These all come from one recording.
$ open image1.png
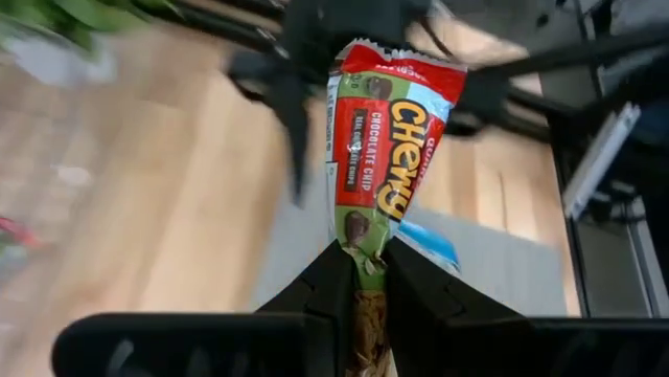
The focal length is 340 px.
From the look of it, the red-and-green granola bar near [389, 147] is nine centimetres from the camera.
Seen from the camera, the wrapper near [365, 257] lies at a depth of nine centimetres.
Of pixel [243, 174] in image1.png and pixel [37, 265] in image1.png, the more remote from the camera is pixel [243, 174] in image1.png.
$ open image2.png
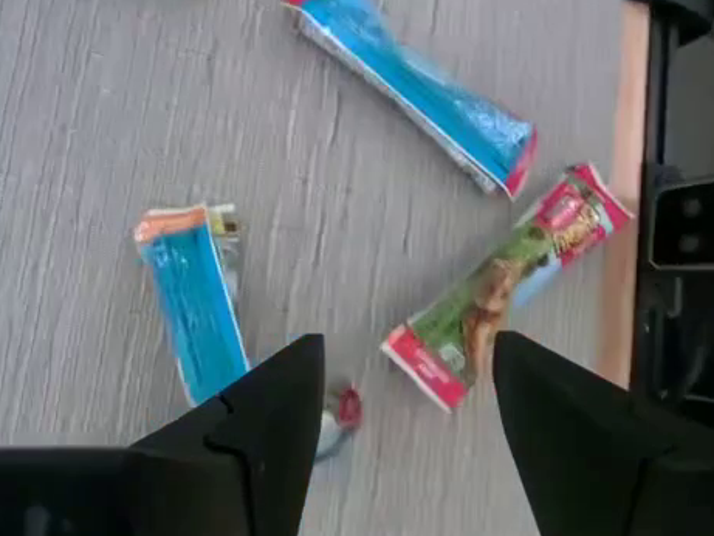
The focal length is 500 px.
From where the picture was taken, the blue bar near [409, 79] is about twenty-three centimetres away.
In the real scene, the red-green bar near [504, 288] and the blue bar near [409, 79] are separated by eleven centimetres, point to point.
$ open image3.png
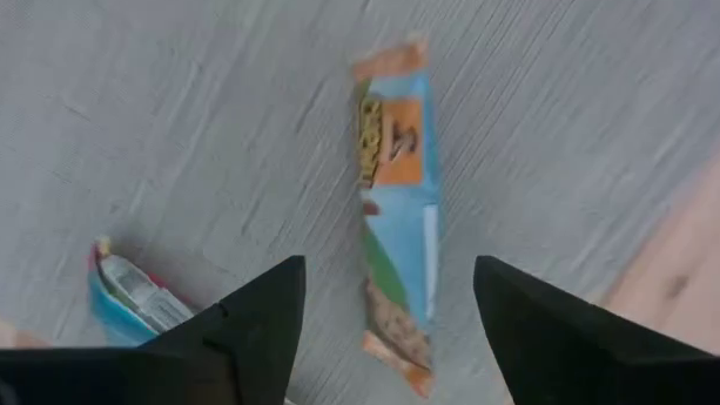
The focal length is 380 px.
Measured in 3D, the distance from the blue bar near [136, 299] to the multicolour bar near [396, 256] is thirteen centimetres.
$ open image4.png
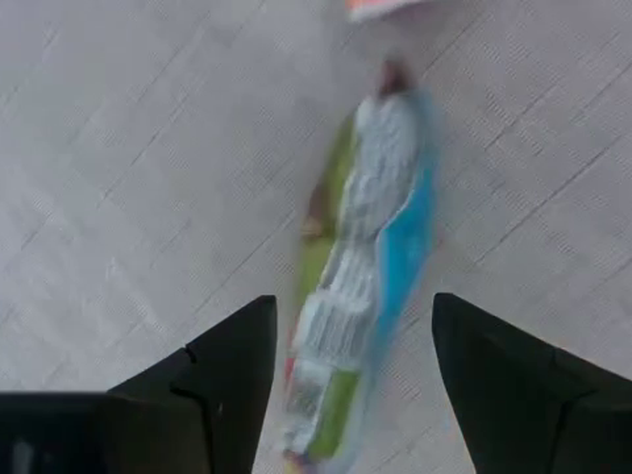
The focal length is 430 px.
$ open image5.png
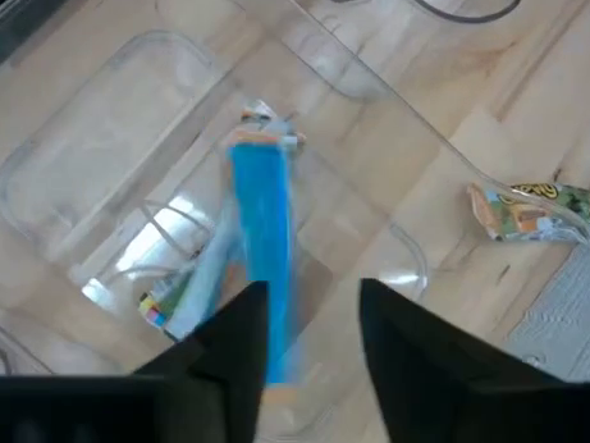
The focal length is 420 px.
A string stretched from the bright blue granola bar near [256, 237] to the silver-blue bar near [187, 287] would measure five centimetres.
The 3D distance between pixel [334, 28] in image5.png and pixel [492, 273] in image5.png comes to nineteen centimetres.
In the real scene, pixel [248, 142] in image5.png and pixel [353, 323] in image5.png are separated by twelve centimetres, point to point.
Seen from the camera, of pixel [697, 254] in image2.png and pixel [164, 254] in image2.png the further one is pixel [697, 254] in image2.png.
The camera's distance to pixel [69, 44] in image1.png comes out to twenty-eight centimetres.
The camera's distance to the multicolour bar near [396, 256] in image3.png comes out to sixteen centimetres.
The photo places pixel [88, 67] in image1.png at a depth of thirty-one centimetres.
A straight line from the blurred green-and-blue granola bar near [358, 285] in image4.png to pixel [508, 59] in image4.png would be nine centimetres long.
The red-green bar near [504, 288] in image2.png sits twenty-four centimetres from the camera.
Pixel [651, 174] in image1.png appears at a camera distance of fifty-seven centimetres.
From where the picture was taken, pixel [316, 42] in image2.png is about twenty-four centimetres away.
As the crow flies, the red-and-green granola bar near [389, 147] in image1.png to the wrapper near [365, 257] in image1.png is three centimetres.
